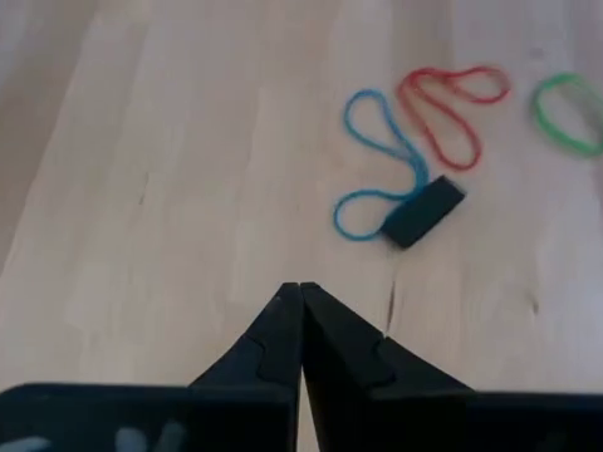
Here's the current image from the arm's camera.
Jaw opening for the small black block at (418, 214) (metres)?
0.022 metres.

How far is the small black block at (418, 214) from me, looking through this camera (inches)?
10.0 inches.

